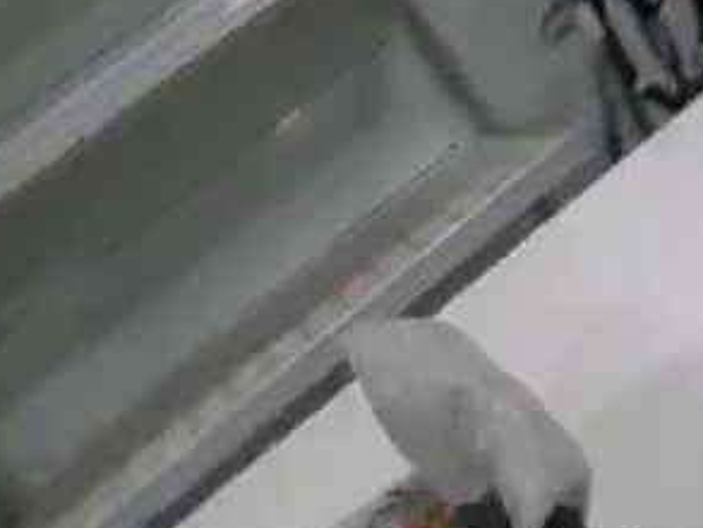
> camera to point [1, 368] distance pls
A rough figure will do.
123 cm
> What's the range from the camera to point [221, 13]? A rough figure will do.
88 cm
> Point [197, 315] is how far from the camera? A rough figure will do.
128 cm
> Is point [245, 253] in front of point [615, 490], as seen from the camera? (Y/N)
N
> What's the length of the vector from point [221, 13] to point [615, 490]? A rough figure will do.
73 cm
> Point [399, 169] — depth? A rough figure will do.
131 cm
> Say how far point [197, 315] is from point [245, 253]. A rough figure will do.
12 cm
